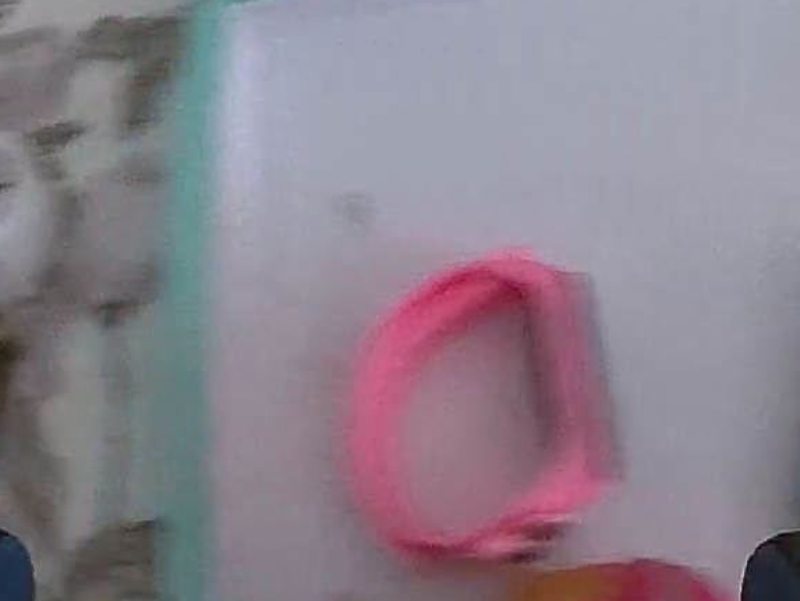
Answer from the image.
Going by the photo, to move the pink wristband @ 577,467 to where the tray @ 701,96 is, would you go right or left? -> right
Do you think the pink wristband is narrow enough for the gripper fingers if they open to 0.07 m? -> yes
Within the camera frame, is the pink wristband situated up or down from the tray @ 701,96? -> down
